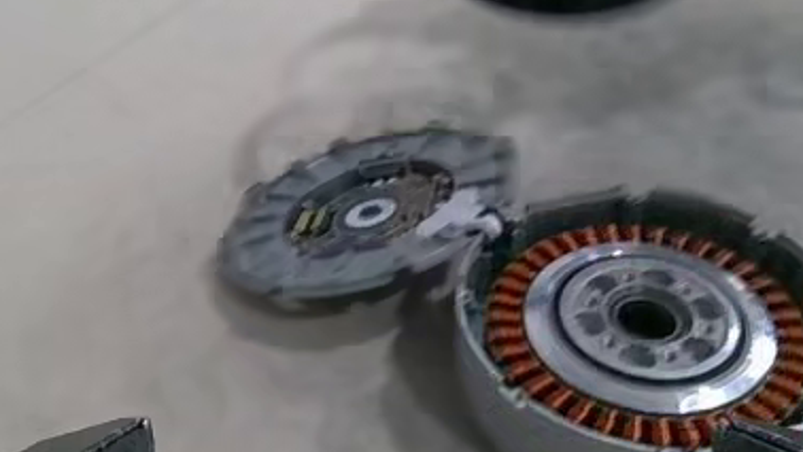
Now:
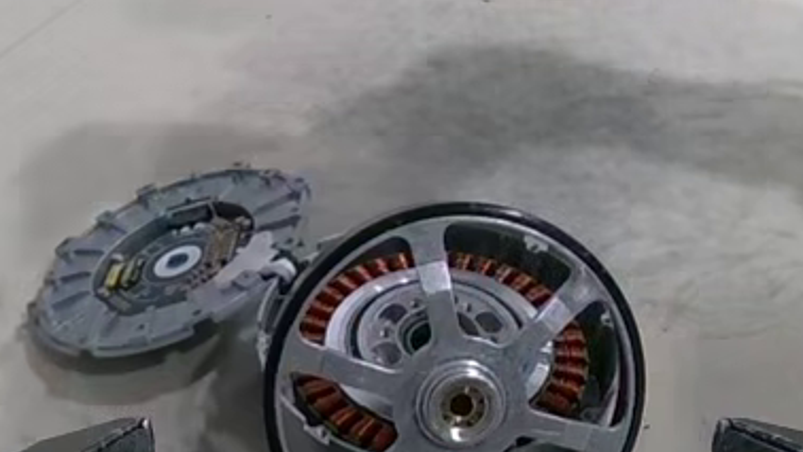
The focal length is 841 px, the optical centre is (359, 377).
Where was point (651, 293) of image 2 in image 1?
out of view
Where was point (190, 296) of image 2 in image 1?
[389, 244]
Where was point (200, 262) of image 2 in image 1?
[395, 214]
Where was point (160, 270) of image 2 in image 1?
[351, 220]
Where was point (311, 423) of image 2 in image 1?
[505, 386]
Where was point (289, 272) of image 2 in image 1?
[495, 230]
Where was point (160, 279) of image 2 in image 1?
[352, 228]
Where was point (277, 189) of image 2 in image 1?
[479, 150]
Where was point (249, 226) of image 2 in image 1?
[449, 183]
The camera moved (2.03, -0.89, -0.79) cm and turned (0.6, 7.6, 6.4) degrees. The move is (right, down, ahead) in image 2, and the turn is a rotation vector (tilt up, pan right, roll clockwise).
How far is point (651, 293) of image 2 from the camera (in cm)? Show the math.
Match in image 1: out of view, so can't triangulate
Estimated depth ≈ 25.0 cm
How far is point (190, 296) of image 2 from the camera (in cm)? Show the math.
Match in image 1: (389, 244)
Lens distortion: small
Without the rotation = (389, 244) rotated by (-0.6, -7.6, -6.4) degrees = (263, 256)
Parallax in x = 263 - 190 = 73 px
Pixels from centre = 263 - 359 = -96 px
Depth = (focal length * move right - pixels from centre * move ahead) / parallax = (841 * 2.03 - (-96) * (-0.79)) / 73 = (1707.23 - 75.84) / 73 = 1631.39 / 73 = 22.3 cm
